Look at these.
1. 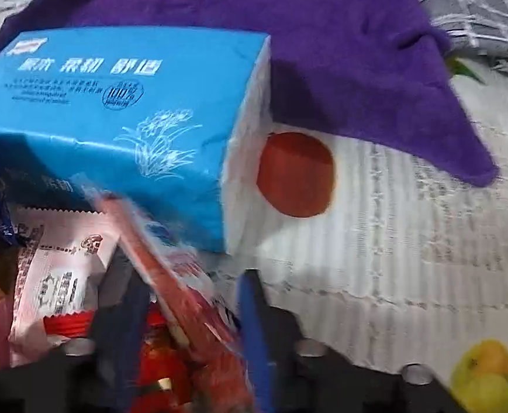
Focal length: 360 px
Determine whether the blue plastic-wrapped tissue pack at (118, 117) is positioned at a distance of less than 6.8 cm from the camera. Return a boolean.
false
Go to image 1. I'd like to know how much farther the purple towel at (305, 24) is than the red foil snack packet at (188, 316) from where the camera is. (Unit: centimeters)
15.0 cm
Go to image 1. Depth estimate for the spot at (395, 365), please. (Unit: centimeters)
12.9 cm
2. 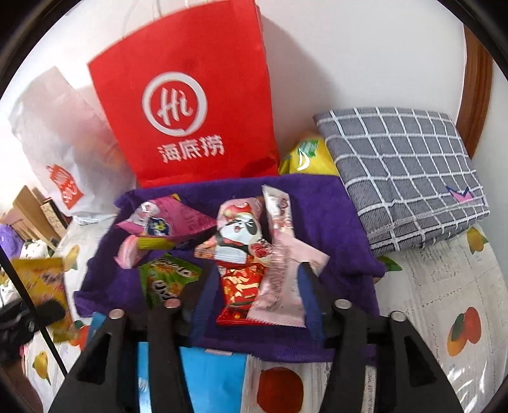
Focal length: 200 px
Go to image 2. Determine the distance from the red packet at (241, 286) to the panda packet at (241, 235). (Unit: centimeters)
4.6 cm
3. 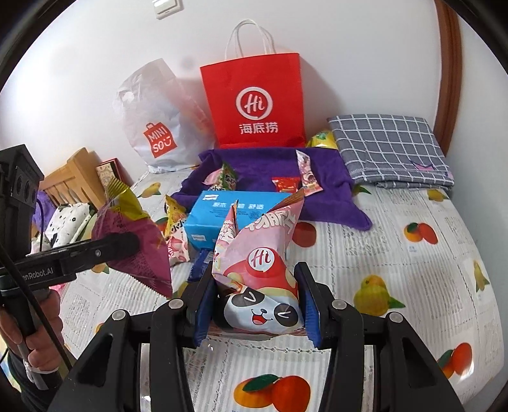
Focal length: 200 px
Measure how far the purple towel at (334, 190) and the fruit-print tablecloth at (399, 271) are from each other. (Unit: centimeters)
19.5 cm
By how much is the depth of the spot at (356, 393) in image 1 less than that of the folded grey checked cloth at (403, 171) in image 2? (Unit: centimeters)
15.2 cm
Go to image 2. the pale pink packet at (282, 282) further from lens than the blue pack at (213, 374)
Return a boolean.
true
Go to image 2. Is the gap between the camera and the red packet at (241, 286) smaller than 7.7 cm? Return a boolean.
false
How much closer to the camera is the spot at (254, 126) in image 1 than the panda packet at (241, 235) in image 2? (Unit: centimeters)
2.3 cm
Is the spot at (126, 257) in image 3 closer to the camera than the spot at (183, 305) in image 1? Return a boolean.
false
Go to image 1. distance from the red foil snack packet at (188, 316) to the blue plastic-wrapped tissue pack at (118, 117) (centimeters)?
7.4 cm
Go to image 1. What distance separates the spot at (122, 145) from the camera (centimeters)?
11.6 cm
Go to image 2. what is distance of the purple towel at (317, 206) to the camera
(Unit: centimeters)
22.5 cm
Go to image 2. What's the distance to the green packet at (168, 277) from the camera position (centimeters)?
16.6 cm
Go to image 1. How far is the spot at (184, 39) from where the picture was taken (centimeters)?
14.6 cm
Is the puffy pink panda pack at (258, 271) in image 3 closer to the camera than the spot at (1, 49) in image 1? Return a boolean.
true
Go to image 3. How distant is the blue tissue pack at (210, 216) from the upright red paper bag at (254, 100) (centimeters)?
29.5 cm
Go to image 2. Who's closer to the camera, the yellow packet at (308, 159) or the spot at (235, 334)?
the spot at (235, 334)
